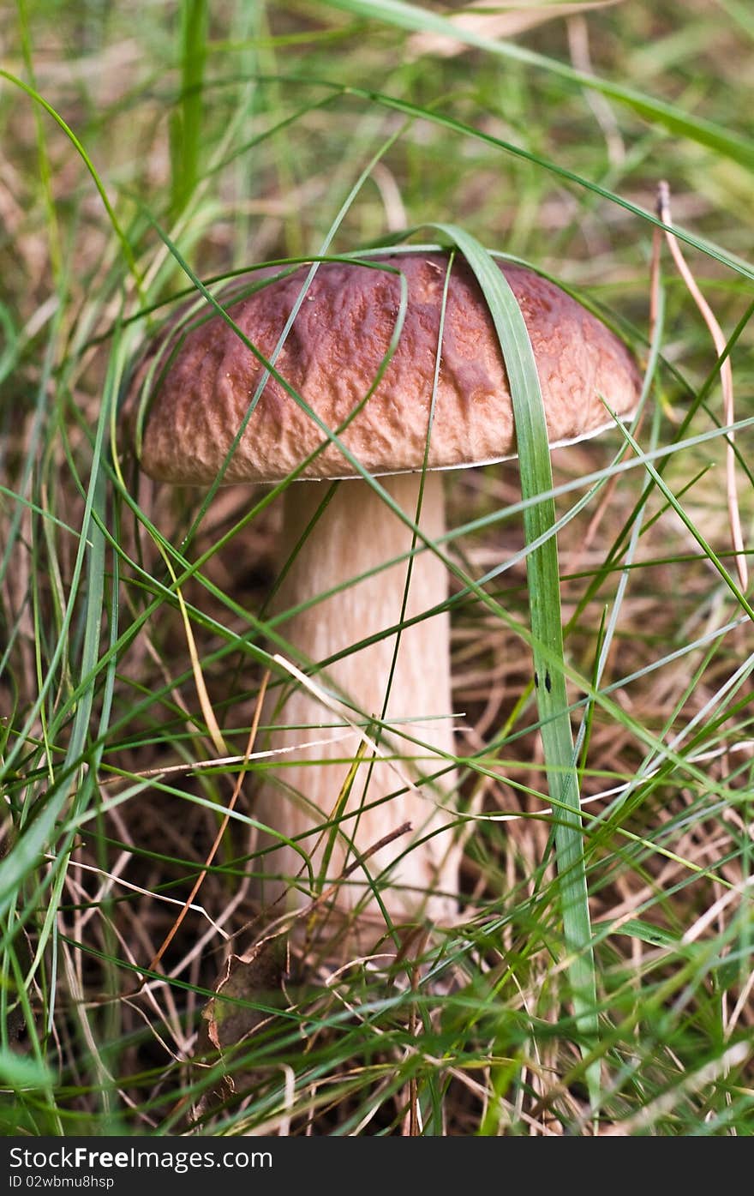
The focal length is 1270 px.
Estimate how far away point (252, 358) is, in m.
0.224
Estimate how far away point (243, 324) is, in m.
0.230
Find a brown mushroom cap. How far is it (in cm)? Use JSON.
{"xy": [353, 367], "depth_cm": 21.8}
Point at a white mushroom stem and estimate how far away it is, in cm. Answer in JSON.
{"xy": [368, 689], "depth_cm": 25.9}
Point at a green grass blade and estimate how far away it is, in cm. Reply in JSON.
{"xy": [545, 626], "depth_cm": 21.9}
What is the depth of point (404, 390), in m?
0.214
